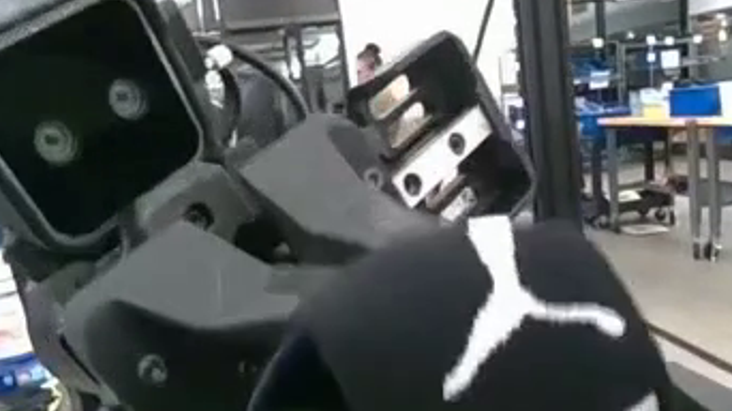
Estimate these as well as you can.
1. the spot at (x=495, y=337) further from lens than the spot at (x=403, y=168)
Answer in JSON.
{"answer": false}
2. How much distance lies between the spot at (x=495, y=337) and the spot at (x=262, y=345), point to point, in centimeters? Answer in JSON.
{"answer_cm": 5.2}
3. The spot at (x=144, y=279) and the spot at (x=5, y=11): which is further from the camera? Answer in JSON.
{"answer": "spot at (x=5, y=11)"}
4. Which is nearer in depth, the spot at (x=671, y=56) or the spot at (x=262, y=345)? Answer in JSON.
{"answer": "spot at (x=262, y=345)"}
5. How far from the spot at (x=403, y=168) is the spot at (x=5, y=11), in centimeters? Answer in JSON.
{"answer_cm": 9.5}
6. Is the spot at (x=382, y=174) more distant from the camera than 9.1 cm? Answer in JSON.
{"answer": true}
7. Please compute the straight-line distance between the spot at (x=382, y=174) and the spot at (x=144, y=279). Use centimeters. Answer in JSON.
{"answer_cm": 6.9}
